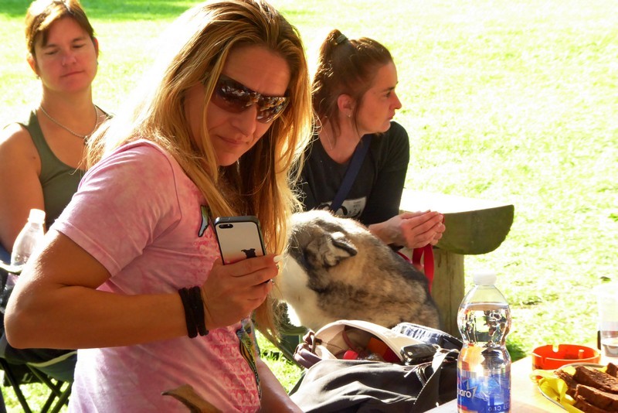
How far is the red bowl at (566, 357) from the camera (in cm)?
225.0
